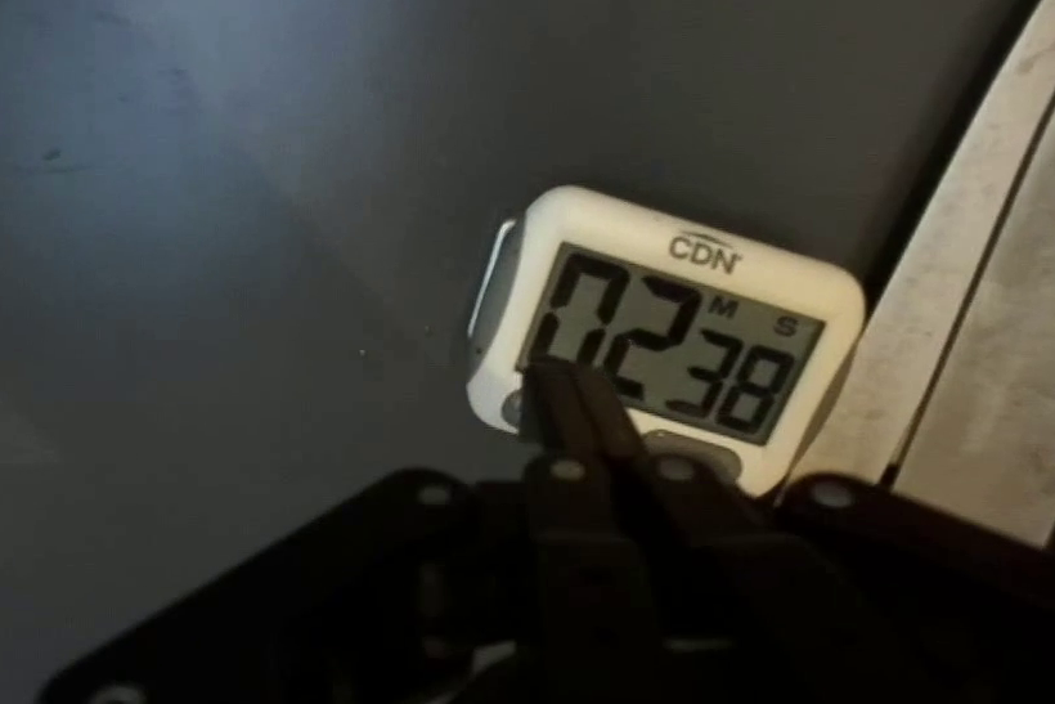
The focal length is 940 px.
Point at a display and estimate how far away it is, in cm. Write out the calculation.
Position in the image: (700, 350)
Opposite edges: (541, 306), (794, 385)
Apparent span = sqrt((794 - 541)**2 + (385 - 306)**2) = 265 px
Real span ~ 6.2 cm
Distance from the camera = focal length * real span / apparent span = 940 * 6.2 / 265 = 22.0 cm
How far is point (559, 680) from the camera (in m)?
0.081
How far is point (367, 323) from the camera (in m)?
0.253
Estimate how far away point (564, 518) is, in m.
0.116
